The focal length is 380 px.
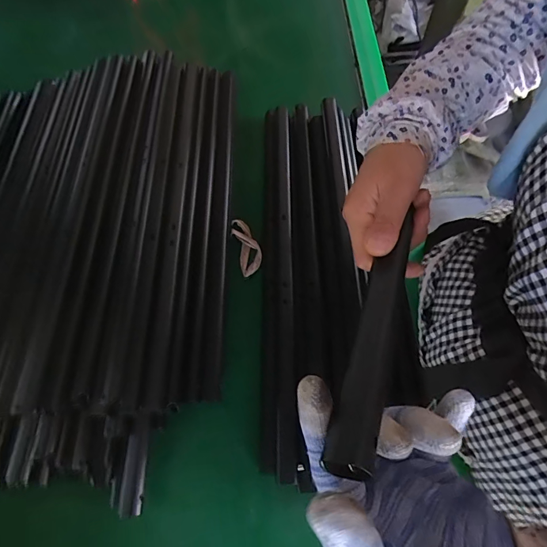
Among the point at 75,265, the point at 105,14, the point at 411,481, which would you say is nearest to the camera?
the point at 411,481

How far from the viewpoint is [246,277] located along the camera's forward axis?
0.50 meters

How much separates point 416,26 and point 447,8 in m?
0.56

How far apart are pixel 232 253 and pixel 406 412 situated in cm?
34.7

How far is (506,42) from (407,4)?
150.3 centimetres

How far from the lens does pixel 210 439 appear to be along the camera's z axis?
418 mm

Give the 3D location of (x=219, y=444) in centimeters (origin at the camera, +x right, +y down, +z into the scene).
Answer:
(-6.0, 19.0, 41.7)

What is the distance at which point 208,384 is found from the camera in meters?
0.42

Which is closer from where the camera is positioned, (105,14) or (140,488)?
(140,488)

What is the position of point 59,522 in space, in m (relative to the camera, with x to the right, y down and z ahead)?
(-0.230, 0.267, 0.404)

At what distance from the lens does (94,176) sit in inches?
19.93

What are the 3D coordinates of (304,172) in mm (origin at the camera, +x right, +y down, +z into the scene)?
(43, -142, 531)

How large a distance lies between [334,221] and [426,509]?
14.03 inches

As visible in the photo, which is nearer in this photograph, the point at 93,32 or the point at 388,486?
the point at 388,486

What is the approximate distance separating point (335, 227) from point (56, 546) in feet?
1.55

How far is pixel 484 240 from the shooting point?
0.37 m

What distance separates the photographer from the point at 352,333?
0.43 m

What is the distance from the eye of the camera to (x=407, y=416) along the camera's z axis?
20.1 centimetres

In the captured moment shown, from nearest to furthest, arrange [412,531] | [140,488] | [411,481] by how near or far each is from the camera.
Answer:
[412,531]
[411,481]
[140,488]

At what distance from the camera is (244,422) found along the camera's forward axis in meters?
0.42

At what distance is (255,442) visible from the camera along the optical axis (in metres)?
0.42

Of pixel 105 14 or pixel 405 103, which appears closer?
pixel 405 103

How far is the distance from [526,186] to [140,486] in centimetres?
41.7
